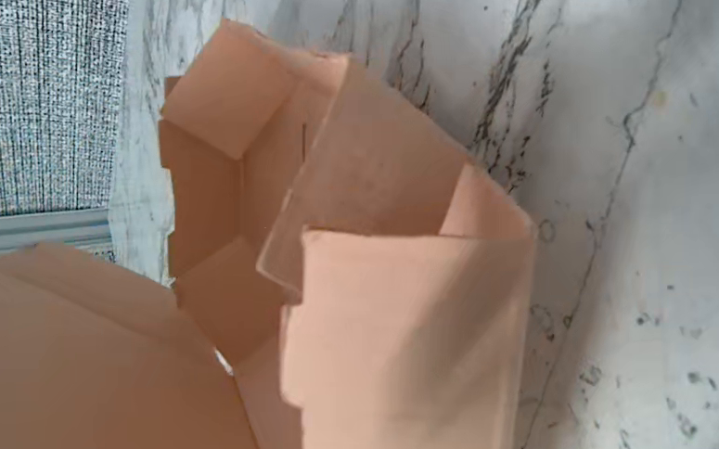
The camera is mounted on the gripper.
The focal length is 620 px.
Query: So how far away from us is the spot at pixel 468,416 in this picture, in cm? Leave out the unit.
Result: 12.1
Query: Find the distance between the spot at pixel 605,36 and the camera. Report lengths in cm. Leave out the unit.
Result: 13.1
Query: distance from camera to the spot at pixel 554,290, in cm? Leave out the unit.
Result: 15.5
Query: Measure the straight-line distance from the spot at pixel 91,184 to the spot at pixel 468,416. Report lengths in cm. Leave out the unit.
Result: 85.1
